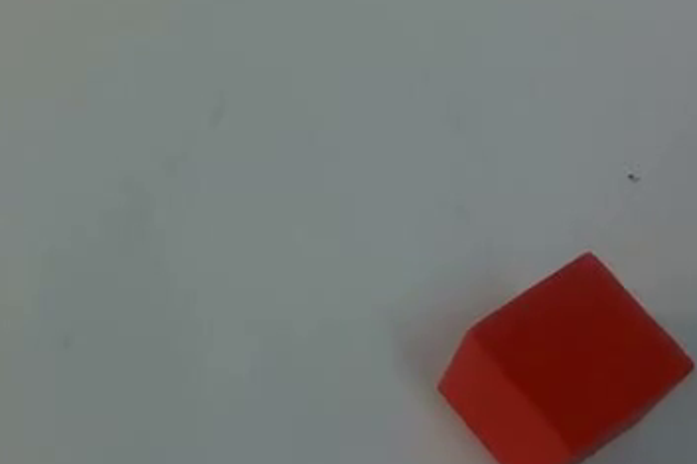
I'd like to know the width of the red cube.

6.5 centimeters

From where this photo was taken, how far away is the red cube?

36.0 centimeters

